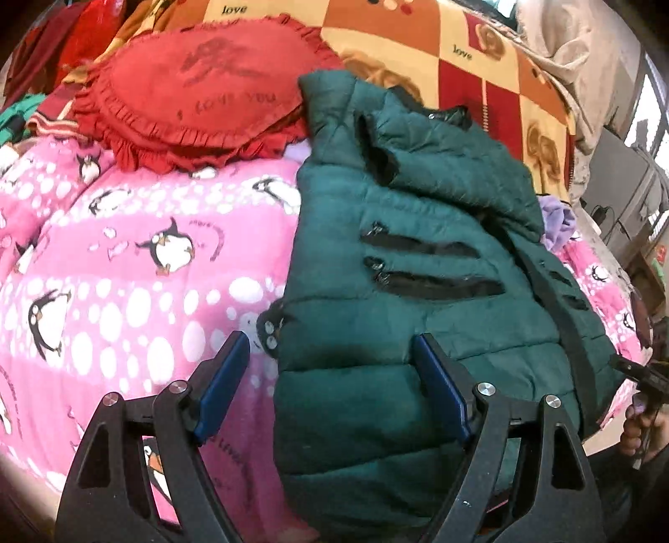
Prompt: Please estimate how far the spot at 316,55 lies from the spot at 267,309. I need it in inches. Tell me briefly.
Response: Going straight from the spot at 316,55 to the spot at 267,309 covers 18.6 inches.

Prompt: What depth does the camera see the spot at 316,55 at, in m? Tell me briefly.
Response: The spot at 316,55 has a depth from the camera of 0.349 metres.

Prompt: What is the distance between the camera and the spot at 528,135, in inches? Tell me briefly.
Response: The distance between the lens and the spot at 528,135 is 18.2 inches.

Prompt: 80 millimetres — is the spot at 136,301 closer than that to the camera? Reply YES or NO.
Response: NO

